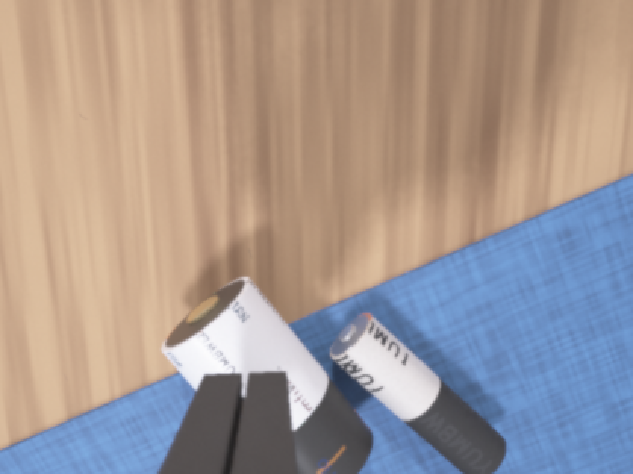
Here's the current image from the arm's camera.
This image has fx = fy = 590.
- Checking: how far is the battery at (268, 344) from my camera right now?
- 0.129m
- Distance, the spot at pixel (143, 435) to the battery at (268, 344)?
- 0.054m
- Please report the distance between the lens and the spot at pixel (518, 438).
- 0.163m
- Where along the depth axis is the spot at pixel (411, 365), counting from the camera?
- 0.144m
